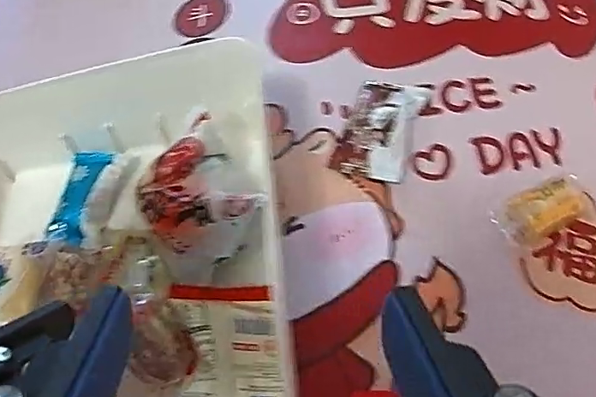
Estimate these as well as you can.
**0.02 m of clearance, enough for the small packet located at <371, 147>?**
no

**What's the depth of the small packet located at <371, 147> in this frame?**
approximately 0.340 m

